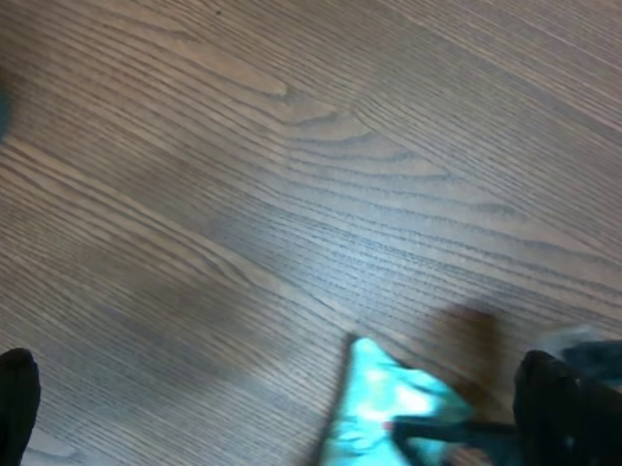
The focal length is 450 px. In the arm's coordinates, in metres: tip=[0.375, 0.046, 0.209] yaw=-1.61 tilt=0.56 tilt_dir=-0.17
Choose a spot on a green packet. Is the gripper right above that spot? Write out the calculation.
Green packet: pixel (394, 390)
Spot straight below the gripper: (243, 298)
Gap right in the picture ~ 0.102 m
Gap up in the picture ~ -0.061 m
Picture right, in the arm's axes = (cos(yaw), sin(yaw)) = (cos(-1.61), sin(-1.61)) = (-0.039, -0.999)
Picture up, in the arm's axes = (-sin(yaw), cos(yaw)) = (0.999, -0.039)
Move = gap right * picture right + gap up * picture up = 0.102 * (-0.039, -0.999) + (-0.061) * (0.999, -0.039) = (-0.065, -0.100) m
New position = tip + move = (0.375, 0.046) + (-0.065, -0.100) = (0.310, -0.054) m
Distance to move = sqrt((-0.065)**2 + (-0.100)**2) = 0.119 m
Lined up (within 0.02 m)? 0.119 >= 0.02, so no
